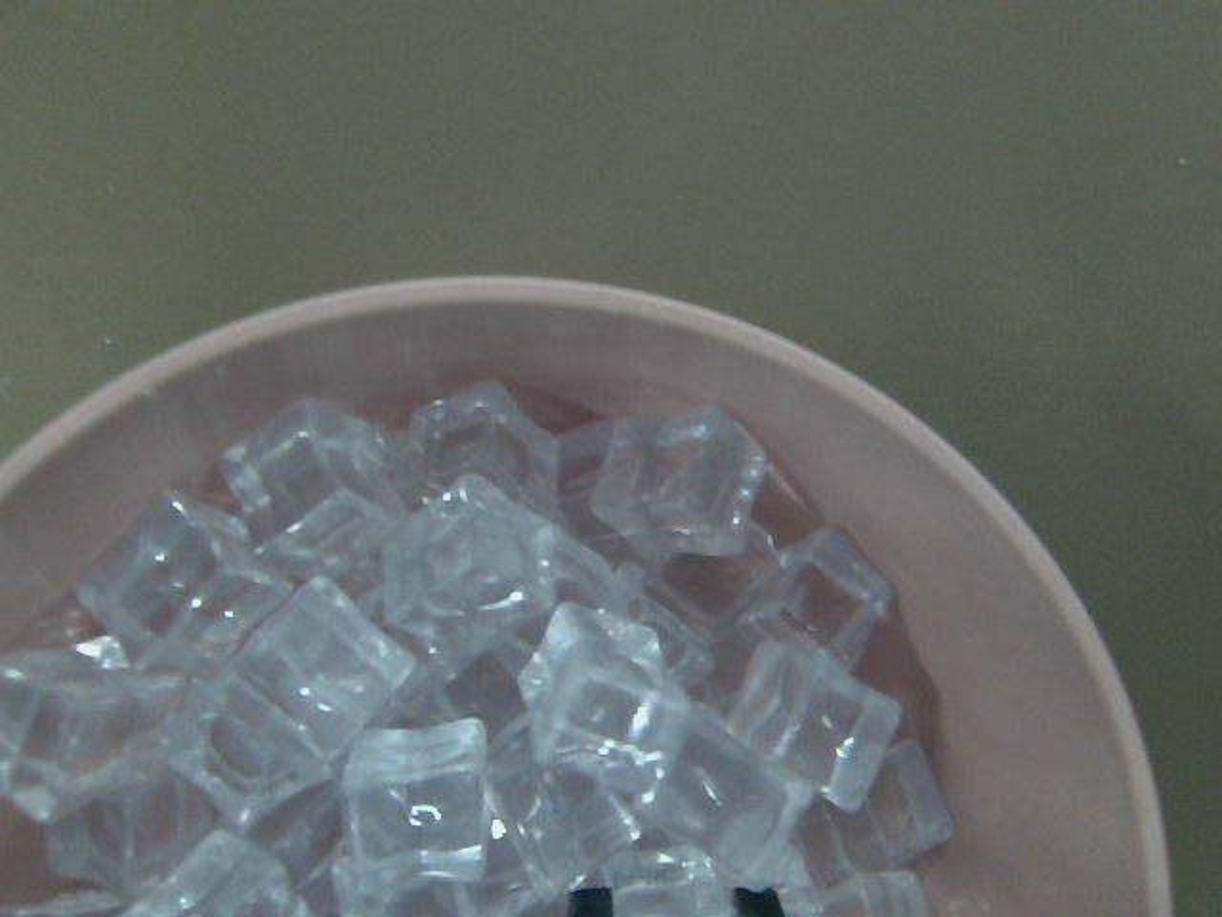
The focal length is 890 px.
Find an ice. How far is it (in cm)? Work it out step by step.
Location: (846, 717)
Edge pixels: (747, 671), (879, 761)
Size in the image = √((879 - 747)² + (761 - 671)²) = 160 px
Actual size ≈ 3.1 cm
Distance = focal length × actual size / size in the image = 890 × 3.1 / 160 = 17.2 cm
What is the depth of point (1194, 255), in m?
0.24
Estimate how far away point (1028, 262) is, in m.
0.23
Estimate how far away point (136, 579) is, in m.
0.15
